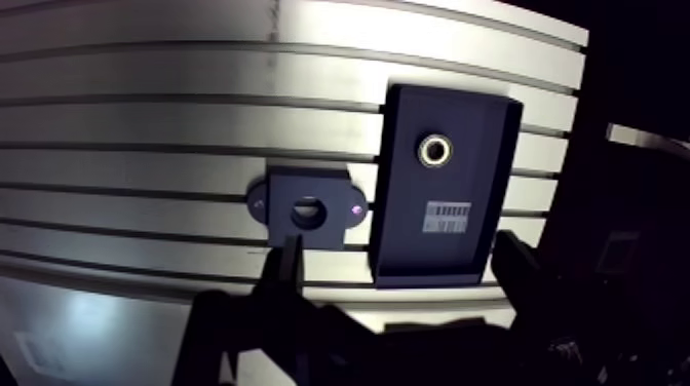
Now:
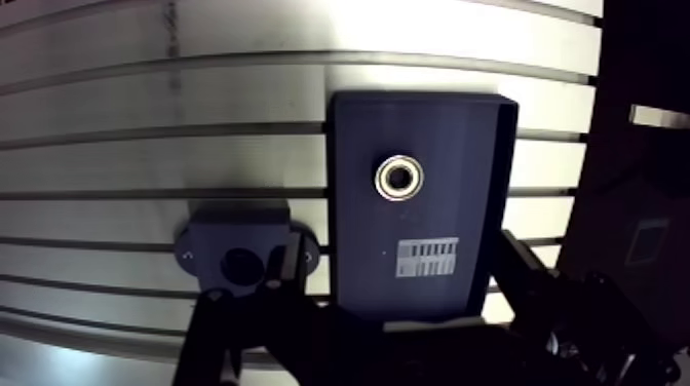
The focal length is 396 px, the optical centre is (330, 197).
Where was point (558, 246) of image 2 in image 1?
[544, 220]
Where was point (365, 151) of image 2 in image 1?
[411, 129]
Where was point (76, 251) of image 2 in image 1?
[147, 199]
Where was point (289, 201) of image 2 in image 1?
[348, 164]
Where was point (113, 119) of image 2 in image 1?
[210, 85]
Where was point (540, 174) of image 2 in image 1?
[533, 159]
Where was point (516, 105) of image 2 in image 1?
[521, 104]
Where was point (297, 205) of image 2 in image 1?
[354, 168]
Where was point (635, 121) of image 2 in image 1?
[611, 138]
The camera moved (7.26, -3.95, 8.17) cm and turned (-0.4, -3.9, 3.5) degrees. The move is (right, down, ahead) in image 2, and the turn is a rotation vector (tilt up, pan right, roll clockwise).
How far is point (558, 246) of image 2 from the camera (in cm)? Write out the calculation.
In image 1: (544, 220)
Lens distortion: too large to triangulate
Estimated depth ≈ 32.5 cm
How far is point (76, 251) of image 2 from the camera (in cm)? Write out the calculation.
In image 1: (147, 199)
Lens distortion: too large to triangulate
Estimated depth ≈ 31.0 cm
